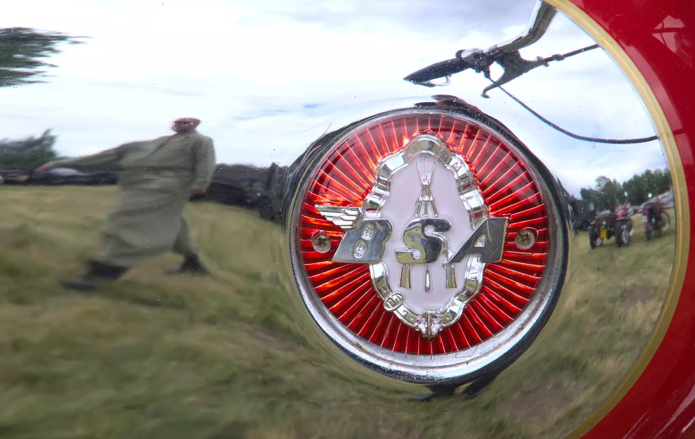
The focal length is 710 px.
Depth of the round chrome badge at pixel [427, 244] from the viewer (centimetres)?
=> 22.6 cm
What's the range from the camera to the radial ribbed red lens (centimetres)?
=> 22.7 cm
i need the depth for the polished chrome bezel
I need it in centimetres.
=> 23.6 cm
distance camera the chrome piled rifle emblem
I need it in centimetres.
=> 22.6 cm
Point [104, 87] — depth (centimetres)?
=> 22.6 cm
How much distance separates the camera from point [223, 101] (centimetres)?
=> 22.4 cm
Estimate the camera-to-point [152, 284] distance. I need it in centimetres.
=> 23.0 cm
